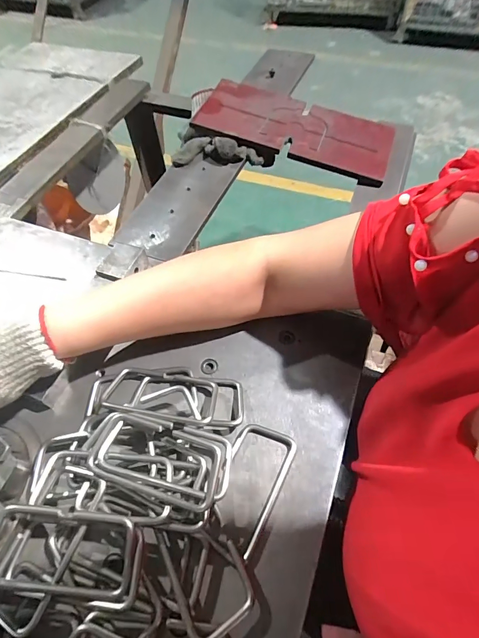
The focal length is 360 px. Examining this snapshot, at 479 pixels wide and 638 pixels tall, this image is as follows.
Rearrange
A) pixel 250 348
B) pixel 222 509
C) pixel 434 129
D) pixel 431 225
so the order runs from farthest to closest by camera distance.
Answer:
1. pixel 434 129
2. pixel 250 348
3. pixel 222 509
4. pixel 431 225

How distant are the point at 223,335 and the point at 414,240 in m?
0.20

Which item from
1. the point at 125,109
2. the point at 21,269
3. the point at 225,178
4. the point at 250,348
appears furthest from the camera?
the point at 125,109

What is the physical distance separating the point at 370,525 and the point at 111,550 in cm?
20.1

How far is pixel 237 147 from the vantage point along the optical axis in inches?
21.59

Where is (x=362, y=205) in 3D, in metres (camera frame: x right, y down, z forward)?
(0.189, -0.176, 0.558)

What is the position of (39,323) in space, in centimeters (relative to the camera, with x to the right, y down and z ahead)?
(-17.1, 0.4, 31.0)

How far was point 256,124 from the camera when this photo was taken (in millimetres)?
582

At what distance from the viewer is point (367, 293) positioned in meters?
0.30

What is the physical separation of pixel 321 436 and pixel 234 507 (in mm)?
97

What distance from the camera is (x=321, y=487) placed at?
30.4cm

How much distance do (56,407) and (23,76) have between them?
83.6 cm

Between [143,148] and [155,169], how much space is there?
2.84 inches

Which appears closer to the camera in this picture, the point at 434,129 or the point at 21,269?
the point at 21,269

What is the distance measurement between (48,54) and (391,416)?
1101mm

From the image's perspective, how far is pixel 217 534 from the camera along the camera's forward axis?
286 mm

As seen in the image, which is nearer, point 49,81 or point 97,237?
point 49,81

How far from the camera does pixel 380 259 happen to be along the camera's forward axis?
28.2cm

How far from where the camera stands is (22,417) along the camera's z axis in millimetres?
348

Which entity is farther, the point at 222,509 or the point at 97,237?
the point at 97,237

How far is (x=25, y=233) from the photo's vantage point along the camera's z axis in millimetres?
489

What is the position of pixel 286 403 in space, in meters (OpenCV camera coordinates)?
(0.045, 0.080, 0.346)

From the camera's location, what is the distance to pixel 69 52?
87.6cm
